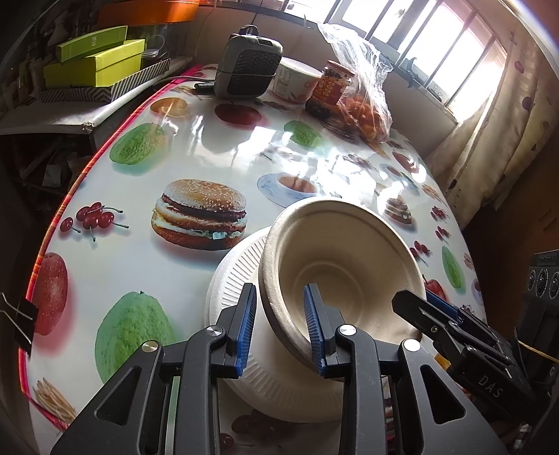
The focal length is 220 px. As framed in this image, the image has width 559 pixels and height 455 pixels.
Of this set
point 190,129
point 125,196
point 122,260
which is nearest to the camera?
point 122,260

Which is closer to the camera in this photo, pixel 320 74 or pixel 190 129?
pixel 190 129

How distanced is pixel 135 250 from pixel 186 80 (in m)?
0.398

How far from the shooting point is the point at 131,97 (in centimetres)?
29.9

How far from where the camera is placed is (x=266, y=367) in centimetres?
12.2

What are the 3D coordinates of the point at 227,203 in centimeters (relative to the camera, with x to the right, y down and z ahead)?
(-5.2, -3.2, 21.7)

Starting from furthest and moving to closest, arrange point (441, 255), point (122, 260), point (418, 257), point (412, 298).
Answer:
point (441, 255) > point (418, 257) > point (122, 260) > point (412, 298)

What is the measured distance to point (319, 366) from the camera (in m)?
0.068

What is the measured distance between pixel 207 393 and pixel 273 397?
3.27 inches

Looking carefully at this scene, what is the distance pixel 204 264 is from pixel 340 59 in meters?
0.520

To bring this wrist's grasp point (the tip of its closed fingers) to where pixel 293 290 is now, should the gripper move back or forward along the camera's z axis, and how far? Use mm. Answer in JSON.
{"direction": "forward", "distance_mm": 25}

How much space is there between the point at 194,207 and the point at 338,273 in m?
0.148

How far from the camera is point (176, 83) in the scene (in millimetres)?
326

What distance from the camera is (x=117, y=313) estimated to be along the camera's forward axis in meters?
0.126

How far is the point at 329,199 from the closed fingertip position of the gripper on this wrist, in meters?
0.076

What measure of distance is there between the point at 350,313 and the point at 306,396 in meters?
0.077

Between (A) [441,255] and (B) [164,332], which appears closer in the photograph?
(B) [164,332]

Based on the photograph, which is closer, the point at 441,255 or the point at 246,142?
the point at 246,142

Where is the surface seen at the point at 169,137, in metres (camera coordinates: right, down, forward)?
(-0.143, -0.130, 0.239)

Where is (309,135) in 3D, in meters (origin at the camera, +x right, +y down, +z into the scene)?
(0.056, -0.178, 0.353)

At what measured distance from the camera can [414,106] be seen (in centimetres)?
56.6

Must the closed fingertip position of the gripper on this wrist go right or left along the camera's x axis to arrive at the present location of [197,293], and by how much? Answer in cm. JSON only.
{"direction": "left", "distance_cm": 6.5}

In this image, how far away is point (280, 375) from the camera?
12.1 centimetres

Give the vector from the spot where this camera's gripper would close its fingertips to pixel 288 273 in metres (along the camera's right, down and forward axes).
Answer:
(0.008, -0.007, 0.022)

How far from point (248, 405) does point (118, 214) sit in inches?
7.99

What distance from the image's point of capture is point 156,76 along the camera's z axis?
0.347 metres

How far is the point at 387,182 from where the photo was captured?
367 millimetres
